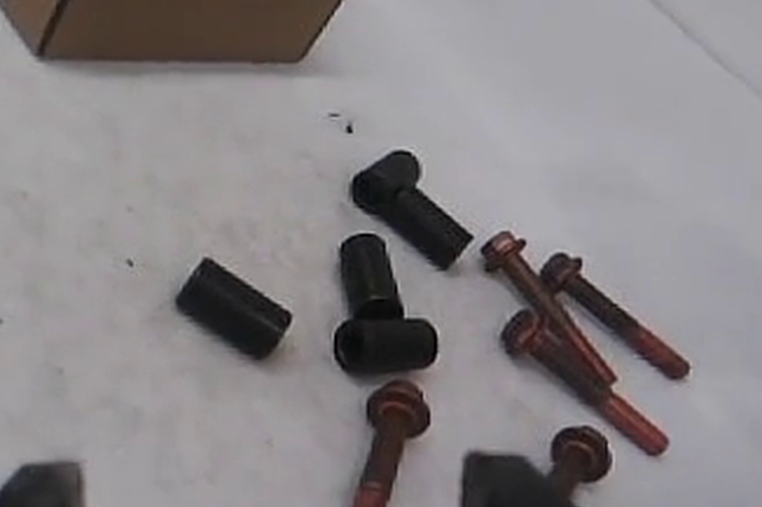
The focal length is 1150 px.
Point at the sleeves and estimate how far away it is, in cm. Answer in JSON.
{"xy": [232, 307], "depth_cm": 34.5}
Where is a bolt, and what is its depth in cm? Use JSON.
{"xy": [377, 473], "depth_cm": 33.0}
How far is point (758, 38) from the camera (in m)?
0.808
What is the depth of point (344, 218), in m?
0.444
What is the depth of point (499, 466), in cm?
11.3
